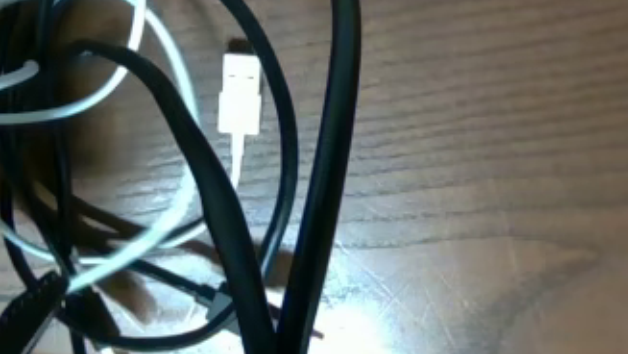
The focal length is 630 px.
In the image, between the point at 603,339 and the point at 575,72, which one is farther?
the point at 603,339

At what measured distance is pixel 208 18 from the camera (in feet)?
0.652

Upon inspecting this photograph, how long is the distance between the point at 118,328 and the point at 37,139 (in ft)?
0.250

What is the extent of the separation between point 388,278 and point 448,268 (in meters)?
0.021

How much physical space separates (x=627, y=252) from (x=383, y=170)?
0.300 ft

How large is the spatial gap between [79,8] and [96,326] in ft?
0.366

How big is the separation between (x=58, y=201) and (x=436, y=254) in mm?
134

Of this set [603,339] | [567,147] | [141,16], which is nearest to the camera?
[141,16]

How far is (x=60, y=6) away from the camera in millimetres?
195

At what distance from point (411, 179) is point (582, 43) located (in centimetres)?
6.7

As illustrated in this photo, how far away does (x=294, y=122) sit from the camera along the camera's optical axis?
0.209 metres

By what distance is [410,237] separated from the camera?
22.2cm

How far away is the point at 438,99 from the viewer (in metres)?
0.208

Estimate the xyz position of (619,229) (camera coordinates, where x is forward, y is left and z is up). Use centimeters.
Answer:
(22.3, -10.5, -1.9)

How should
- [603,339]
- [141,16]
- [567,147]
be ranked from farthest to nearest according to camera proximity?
1. [603,339]
2. [567,147]
3. [141,16]

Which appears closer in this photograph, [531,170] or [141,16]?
[141,16]

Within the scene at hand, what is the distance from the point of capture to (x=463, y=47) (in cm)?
20.4

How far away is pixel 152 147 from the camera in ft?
0.688

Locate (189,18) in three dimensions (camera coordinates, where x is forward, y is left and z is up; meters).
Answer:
(0.198, 0.040, 0.050)

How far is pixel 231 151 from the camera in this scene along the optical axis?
21.1cm

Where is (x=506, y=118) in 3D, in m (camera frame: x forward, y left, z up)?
(0.211, -0.062, 0.019)

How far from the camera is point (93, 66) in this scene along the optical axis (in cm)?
20.1

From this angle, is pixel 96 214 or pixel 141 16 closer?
pixel 141 16
